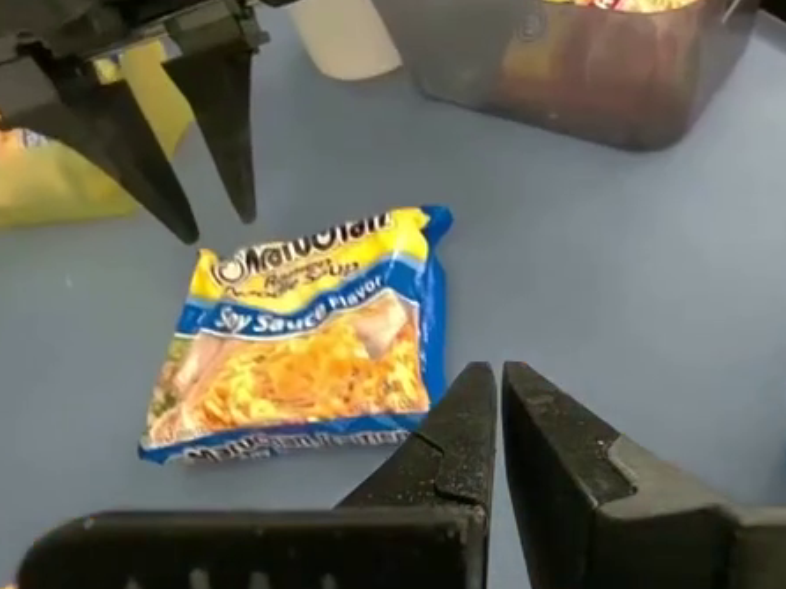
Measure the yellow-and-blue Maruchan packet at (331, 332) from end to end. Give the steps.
Physical size ≈ 12.4 cm
Endpoints: (168, 348), (444, 321)
Apparent size = √((444 - 168)² + (348 - 321)²) = 277 px
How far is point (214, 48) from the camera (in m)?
0.206
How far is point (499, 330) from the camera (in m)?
0.257
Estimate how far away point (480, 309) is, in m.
0.266
